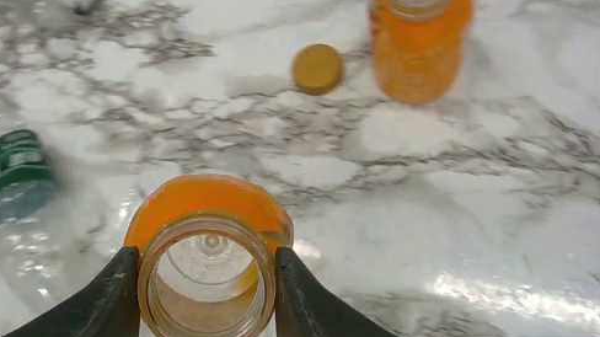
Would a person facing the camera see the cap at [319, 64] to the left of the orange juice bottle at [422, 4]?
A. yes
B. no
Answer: B
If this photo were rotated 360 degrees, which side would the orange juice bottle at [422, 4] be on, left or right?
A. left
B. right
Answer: B
